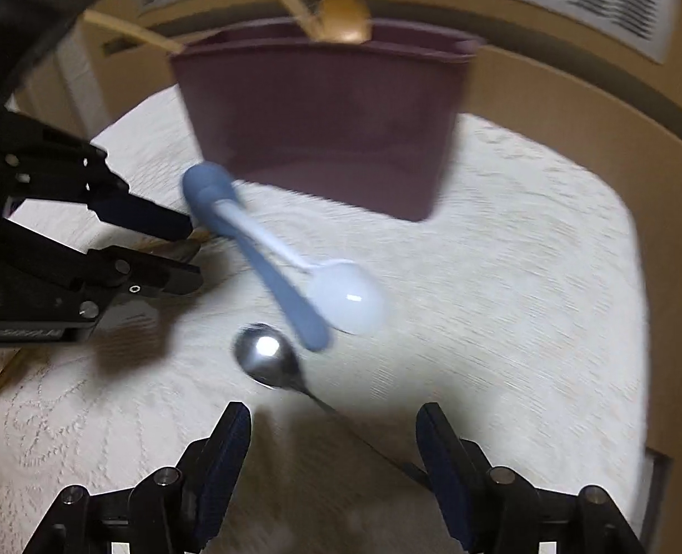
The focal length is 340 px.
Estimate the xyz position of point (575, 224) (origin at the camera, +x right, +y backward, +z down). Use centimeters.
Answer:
(16.5, -20.0, -4.2)

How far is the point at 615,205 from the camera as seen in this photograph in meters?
0.22

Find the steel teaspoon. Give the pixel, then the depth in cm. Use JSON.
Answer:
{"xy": [269, 356], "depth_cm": 13.8}

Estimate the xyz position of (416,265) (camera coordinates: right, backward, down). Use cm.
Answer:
(3.9, -17.6, -0.6)

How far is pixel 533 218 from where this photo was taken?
20.2 cm

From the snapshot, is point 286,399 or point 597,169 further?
point 597,169

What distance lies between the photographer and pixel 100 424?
120 mm

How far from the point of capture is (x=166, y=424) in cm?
12.3

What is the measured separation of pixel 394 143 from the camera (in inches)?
6.97

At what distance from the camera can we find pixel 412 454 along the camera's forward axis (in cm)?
11.7

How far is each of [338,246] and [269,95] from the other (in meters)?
0.10

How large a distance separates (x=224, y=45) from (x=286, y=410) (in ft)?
0.67

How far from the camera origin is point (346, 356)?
0.14m

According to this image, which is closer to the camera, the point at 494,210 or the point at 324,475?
the point at 324,475

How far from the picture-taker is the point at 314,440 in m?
0.12

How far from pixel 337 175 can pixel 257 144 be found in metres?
0.06

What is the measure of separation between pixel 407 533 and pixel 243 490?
6.4 centimetres

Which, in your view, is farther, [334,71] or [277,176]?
[277,176]
